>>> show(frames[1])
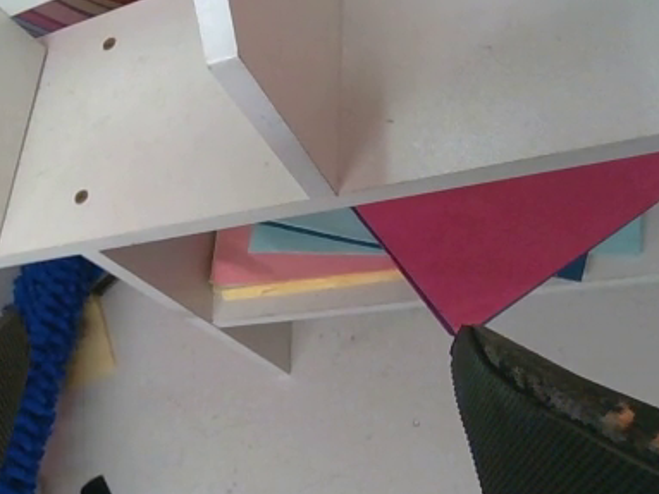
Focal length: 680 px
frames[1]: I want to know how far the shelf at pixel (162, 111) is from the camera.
32.7 cm.

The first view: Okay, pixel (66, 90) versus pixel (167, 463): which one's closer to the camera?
Pixel (66, 90).

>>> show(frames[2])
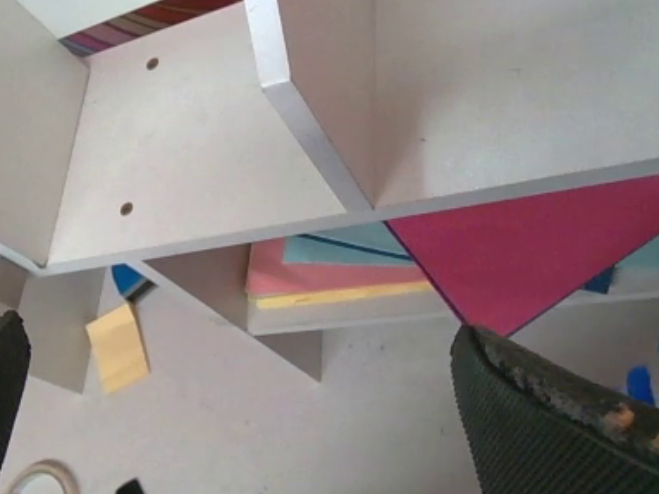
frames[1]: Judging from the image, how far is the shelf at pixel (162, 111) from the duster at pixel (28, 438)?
31.5 cm.

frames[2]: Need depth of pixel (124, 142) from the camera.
36.9 cm.

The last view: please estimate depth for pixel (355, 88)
28.0 cm.

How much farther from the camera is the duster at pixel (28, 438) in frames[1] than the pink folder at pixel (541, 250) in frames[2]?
12.7 cm.

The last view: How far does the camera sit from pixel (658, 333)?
46.5 cm.

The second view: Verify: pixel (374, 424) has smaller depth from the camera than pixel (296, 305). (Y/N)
N.

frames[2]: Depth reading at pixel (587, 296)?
36.8 cm.

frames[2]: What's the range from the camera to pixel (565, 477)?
10.3 cm.

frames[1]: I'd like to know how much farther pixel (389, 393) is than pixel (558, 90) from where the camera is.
23.6 cm.

